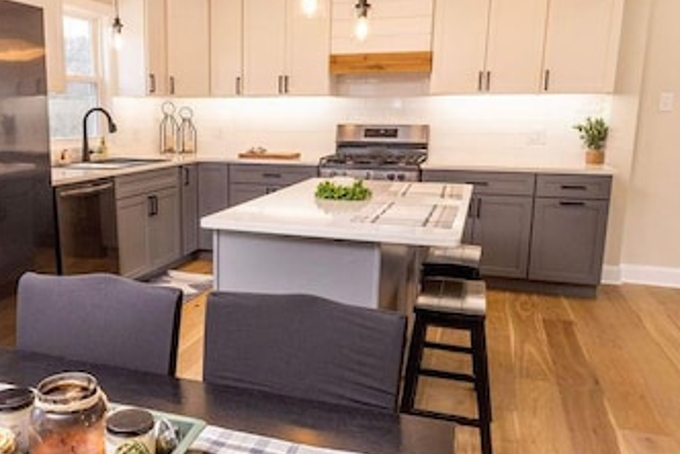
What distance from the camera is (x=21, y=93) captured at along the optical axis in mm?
2718

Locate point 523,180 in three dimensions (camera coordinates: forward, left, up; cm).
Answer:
(454, -123, 32)

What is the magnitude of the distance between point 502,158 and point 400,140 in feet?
2.62

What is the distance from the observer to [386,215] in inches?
93.8

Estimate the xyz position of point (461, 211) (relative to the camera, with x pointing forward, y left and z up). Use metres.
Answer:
(2.56, -0.46, 0.06)

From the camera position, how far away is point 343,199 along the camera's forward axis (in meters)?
2.72

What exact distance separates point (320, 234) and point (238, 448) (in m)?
1.15

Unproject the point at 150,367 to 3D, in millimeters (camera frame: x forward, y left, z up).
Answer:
(1365, 440, -325)

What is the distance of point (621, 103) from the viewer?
15.7ft

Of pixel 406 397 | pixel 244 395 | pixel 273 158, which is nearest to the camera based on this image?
pixel 244 395

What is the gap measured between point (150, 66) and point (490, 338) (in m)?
3.22

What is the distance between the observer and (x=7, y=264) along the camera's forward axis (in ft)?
8.85

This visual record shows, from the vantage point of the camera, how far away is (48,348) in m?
1.41

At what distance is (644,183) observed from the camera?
193 inches

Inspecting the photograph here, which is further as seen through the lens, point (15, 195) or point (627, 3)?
point (627, 3)

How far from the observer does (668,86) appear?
188 inches

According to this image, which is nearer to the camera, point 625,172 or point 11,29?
point 11,29

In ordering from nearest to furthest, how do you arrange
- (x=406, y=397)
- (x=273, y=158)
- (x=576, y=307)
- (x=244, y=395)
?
(x=244, y=395) < (x=406, y=397) < (x=576, y=307) < (x=273, y=158)

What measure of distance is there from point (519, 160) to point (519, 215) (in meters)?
0.68

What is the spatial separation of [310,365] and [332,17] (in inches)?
163

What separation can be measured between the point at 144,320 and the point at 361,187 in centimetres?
160

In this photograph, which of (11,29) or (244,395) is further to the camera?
(11,29)

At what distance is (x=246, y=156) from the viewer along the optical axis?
209 inches
